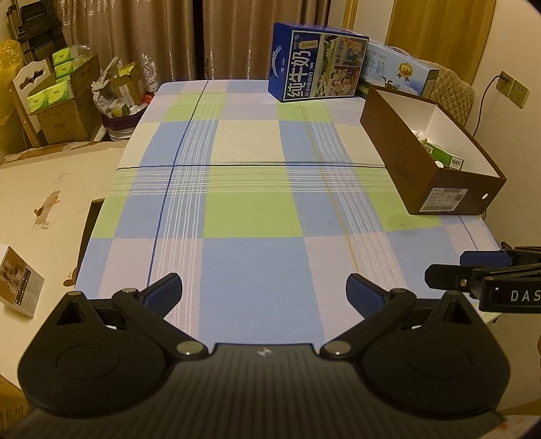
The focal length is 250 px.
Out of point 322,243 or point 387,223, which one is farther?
point 387,223

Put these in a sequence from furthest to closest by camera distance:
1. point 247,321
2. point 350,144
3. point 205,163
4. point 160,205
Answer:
point 350,144, point 205,163, point 160,205, point 247,321

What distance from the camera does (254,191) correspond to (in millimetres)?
435

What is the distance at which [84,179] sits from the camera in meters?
0.804

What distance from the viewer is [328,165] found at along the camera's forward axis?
0.498 m

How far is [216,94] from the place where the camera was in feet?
2.226

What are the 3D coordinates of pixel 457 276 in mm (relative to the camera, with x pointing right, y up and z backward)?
(138, -44, -138)

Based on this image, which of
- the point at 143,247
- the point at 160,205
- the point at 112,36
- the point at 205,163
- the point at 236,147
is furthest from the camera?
the point at 112,36

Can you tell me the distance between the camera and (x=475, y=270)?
123 millimetres

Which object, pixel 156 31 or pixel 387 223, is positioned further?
pixel 156 31

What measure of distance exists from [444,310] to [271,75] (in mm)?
736

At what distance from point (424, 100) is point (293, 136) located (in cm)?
42.5

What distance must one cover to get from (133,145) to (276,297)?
448 mm

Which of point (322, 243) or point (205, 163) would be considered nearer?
point (322, 243)

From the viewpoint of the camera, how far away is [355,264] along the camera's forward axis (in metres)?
0.348

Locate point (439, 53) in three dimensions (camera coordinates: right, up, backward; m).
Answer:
(0.689, 0.637, -0.658)

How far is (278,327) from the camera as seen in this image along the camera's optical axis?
28.2cm

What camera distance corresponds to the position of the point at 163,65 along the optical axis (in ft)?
4.636

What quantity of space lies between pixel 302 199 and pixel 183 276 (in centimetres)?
23.4

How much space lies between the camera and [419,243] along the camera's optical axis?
0.379 m

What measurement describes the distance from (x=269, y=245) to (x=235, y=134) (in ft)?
0.965

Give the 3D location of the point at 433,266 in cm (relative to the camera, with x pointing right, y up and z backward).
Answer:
(12.9, -3.9, -15.9)

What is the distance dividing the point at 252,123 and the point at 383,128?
309 mm
